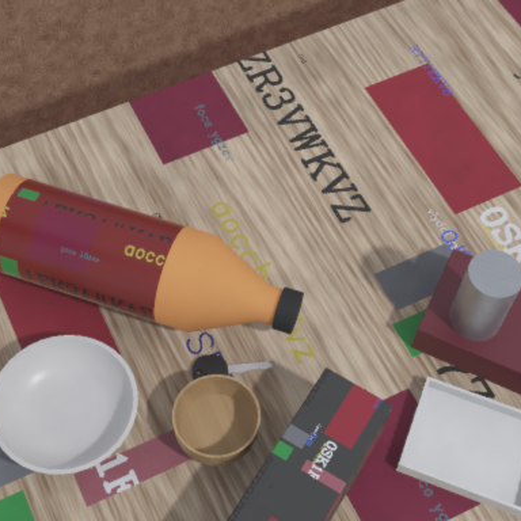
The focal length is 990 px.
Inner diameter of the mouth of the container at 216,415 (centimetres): 5.4 centimeters
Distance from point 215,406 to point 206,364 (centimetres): 3.2 centimeters
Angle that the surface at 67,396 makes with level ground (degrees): 0°
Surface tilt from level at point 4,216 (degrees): 21°
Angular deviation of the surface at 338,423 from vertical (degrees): 90°
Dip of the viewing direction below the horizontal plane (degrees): 59°
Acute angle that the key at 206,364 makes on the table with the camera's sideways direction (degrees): 7°
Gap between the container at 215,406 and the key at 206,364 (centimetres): 0.4 centimeters
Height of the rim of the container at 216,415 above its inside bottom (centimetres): 2.4 centimeters
